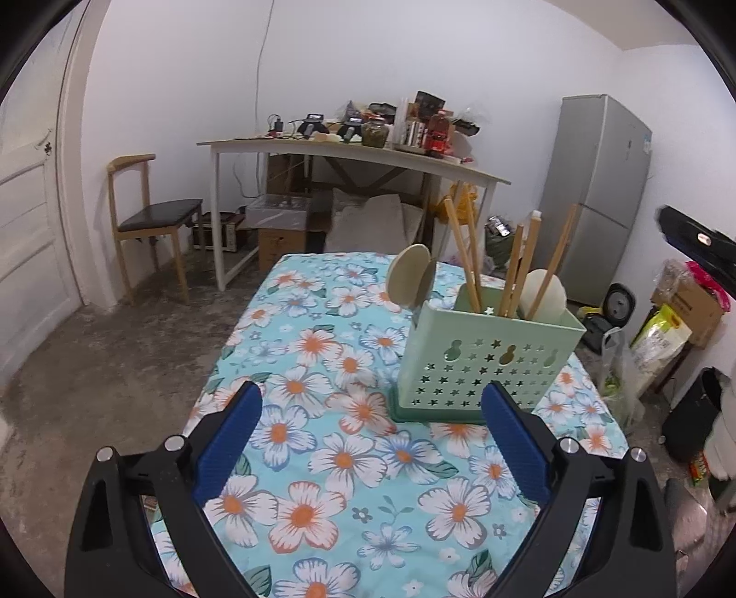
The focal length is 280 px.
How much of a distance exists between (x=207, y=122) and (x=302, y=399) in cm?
193.6

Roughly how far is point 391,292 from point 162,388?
0.911 metres

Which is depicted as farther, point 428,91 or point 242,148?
point 428,91

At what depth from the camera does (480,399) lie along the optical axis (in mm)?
270

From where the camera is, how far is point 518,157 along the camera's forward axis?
1777 millimetres

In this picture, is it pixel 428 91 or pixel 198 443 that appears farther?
pixel 428 91

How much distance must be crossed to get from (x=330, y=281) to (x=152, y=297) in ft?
3.907

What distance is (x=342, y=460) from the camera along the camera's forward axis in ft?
0.740

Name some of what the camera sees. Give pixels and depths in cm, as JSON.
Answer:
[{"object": "floral tablecloth", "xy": [321, 464], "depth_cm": 21.9}, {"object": "green perforated utensil holder", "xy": [487, 356], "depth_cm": 23.7}, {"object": "wooden table", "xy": [354, 156], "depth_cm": 86.7}, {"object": "grey fridge", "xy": [593, 192], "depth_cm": 129.9}, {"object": "chair", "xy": [152, 220], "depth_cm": 89.2}, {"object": "beige spoon", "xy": [410, 281], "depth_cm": 24.4}]

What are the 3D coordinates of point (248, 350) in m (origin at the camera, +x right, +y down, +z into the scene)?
(-0.149, 0.051, 0.329)

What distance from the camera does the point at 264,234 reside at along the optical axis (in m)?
1.195

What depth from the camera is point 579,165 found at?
4.451 feet

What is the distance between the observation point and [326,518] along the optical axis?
0.179 metres

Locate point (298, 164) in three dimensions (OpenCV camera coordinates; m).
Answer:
(-0.460, -0.953, 1.655)

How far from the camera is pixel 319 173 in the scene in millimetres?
1902

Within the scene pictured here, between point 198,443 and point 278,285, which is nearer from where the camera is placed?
point 198,443

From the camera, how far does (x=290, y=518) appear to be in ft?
0.569

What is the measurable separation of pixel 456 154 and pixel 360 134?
1.071m
